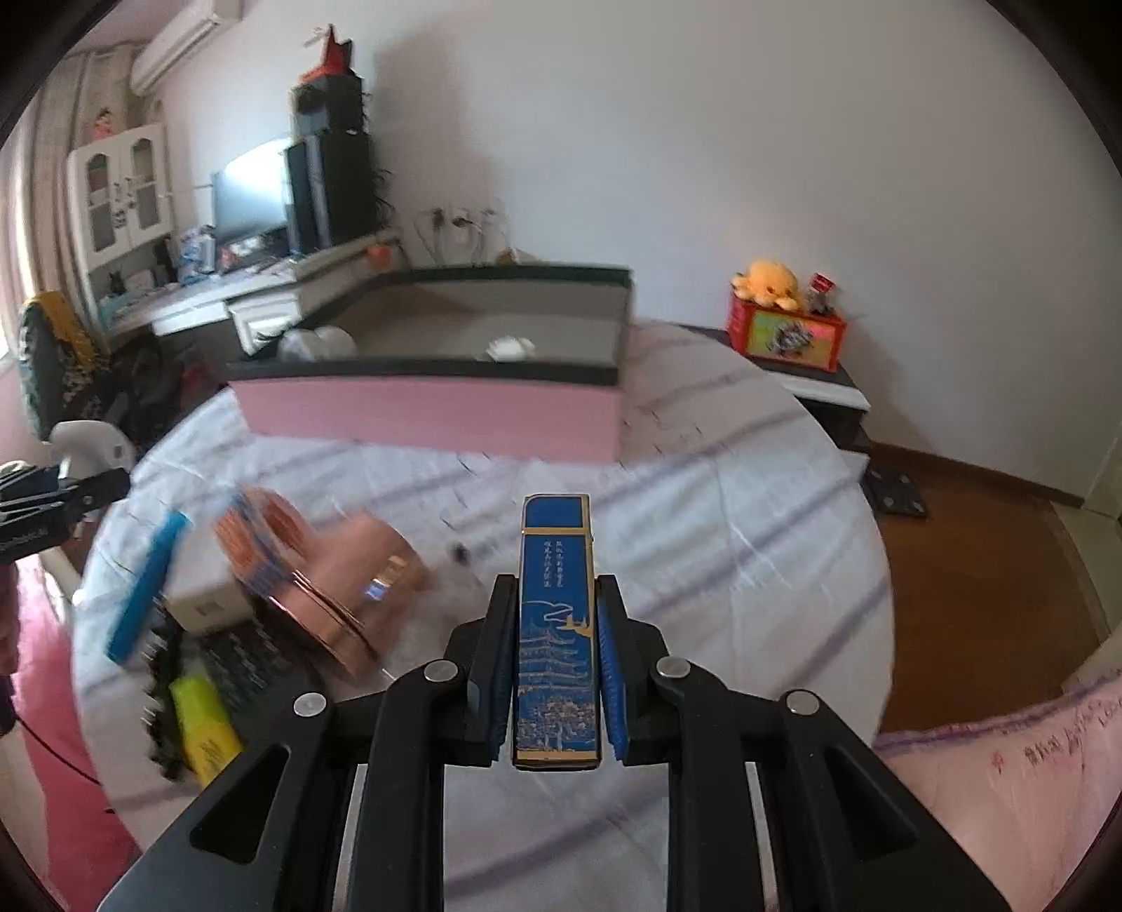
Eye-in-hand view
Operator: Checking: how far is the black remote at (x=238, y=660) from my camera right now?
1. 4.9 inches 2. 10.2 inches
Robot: 1
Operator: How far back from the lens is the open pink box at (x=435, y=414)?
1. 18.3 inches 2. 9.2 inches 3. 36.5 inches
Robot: 2
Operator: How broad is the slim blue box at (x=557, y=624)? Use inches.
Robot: 0.6 inches.
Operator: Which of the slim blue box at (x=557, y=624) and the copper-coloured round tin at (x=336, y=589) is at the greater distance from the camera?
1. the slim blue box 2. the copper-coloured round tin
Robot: 2
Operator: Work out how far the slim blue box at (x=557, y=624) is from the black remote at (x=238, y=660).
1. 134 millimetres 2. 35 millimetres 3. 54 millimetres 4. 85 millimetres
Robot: 1
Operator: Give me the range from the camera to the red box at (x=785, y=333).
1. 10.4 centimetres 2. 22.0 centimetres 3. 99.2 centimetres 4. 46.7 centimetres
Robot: 3
